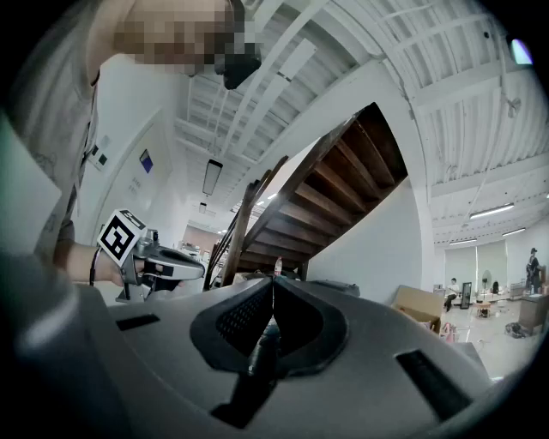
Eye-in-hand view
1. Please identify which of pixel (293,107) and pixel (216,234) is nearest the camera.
pixel (293,107)
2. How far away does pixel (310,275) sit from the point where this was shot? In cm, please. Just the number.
217
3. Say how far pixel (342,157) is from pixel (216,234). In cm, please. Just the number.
567
